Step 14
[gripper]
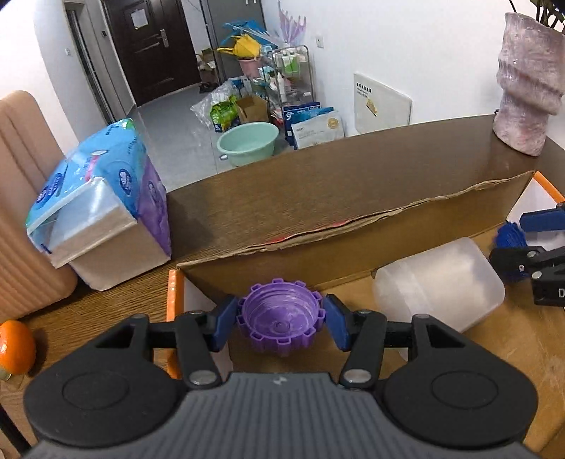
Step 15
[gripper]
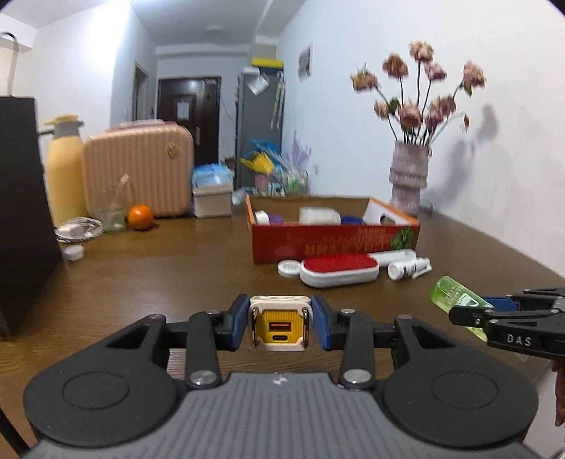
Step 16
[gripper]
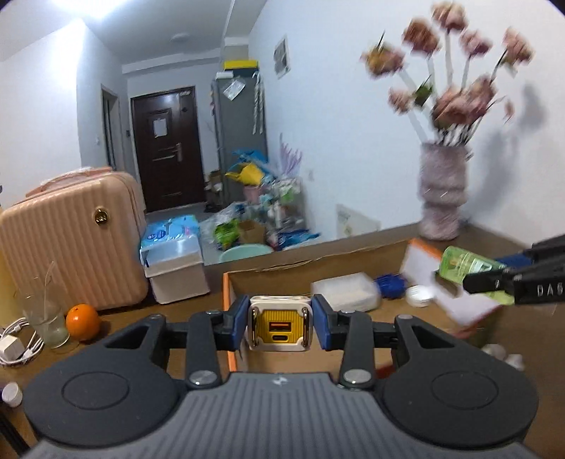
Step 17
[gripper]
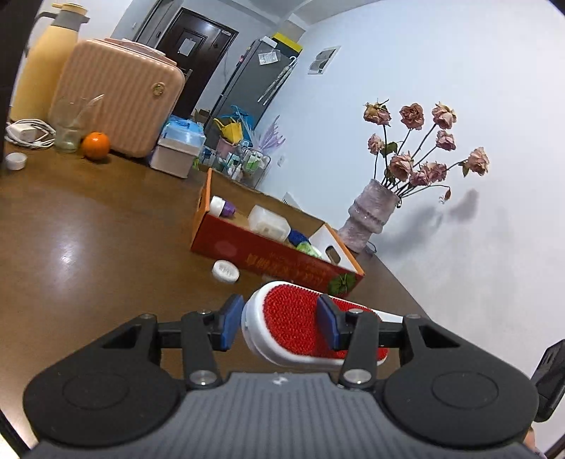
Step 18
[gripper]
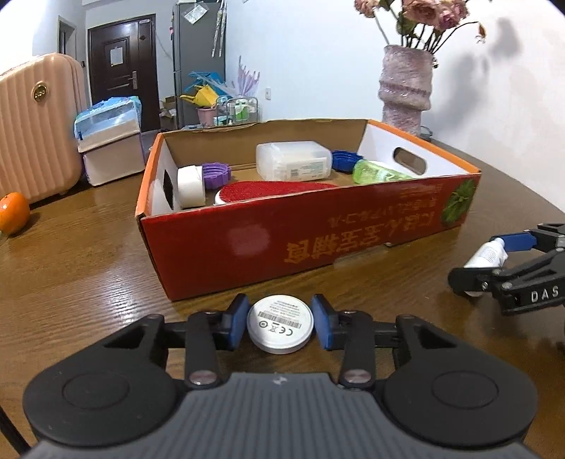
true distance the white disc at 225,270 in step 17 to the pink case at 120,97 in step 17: 44.3cm
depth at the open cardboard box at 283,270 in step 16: 39.7cm
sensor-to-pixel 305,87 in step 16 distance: 166.0cm
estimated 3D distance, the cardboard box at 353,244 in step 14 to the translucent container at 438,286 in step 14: 6.5cm
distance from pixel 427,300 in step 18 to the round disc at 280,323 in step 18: 11.7cm
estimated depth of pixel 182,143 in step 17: 54.2cm
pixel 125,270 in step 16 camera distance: 37.9cm
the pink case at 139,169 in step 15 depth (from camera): 57.2cm
